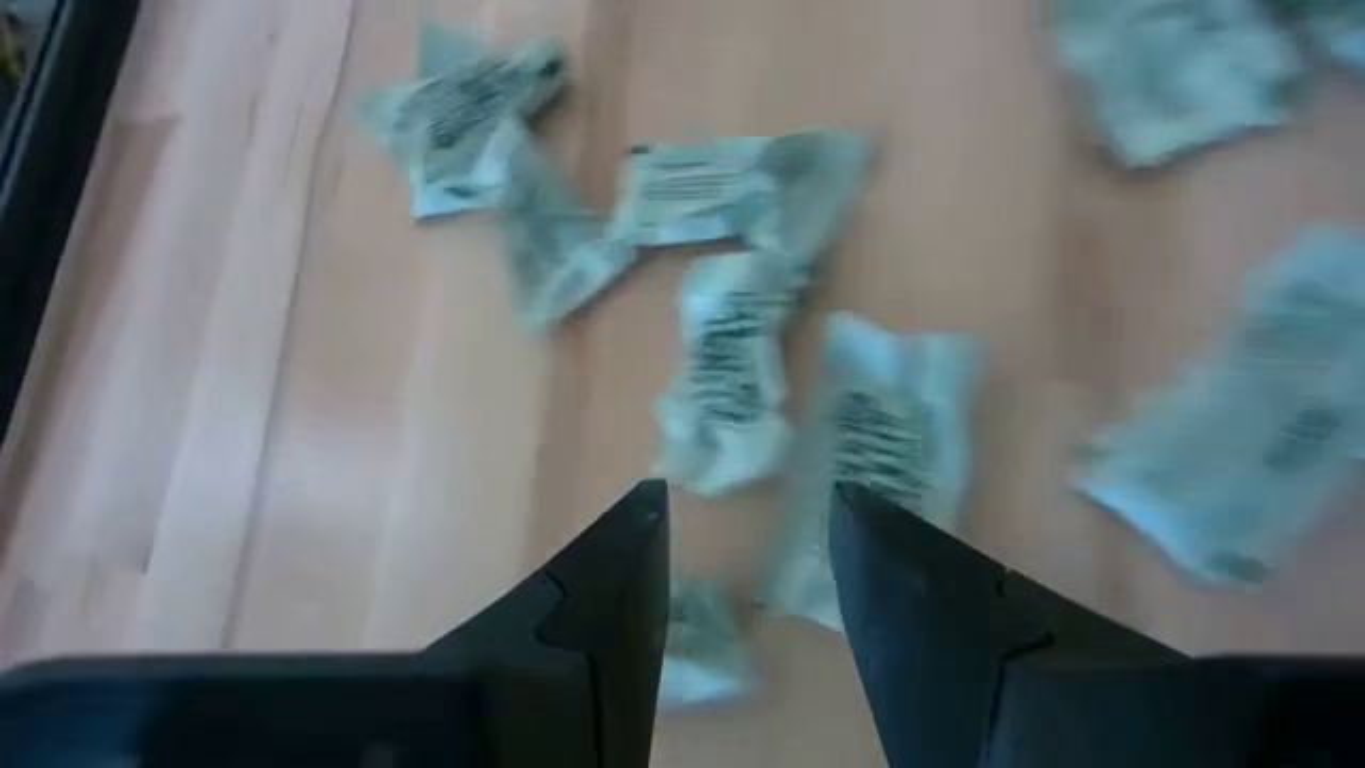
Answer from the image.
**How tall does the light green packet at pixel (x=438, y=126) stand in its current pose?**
It stands 2.1 cm high.

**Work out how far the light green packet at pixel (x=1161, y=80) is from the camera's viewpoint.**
12.7 cm or so.

